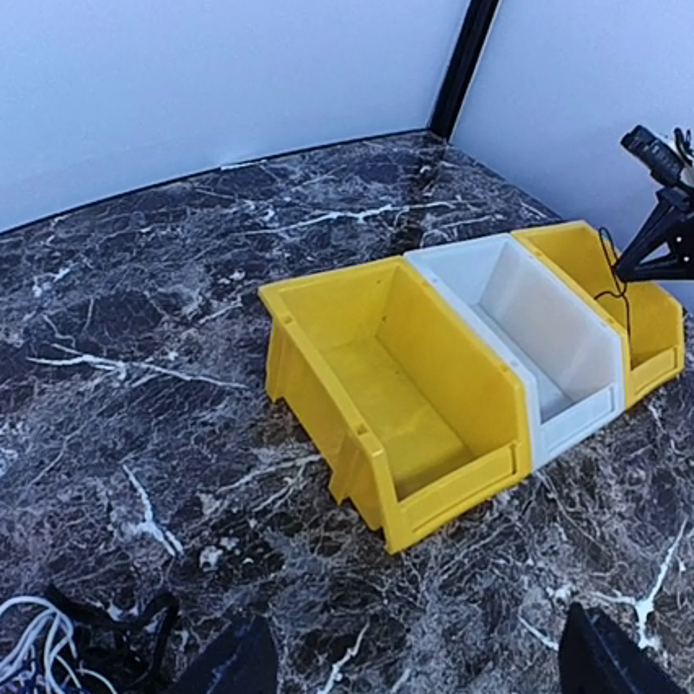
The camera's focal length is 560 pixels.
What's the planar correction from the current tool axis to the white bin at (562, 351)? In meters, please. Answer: Right 0.127 meters, down 0.104 meters.
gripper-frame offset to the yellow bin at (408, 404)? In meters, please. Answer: Left 0.003 meters, down 0.123 meters, forward 0.302 meters.
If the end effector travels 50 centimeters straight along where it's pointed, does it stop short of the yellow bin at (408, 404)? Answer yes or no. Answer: No.
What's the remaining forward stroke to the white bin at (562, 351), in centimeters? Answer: 35.8 centimeters.
